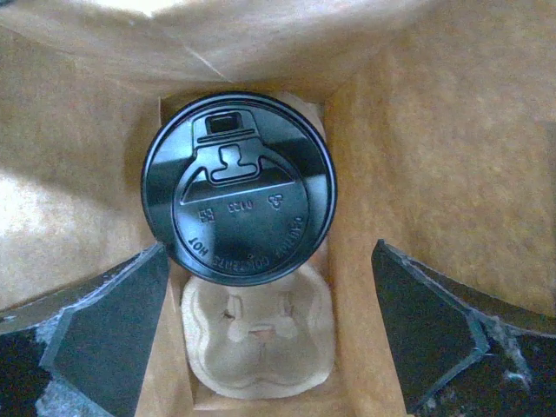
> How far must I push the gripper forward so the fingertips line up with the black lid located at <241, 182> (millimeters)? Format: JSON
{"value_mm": 35}
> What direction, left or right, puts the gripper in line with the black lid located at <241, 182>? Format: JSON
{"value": "left"}
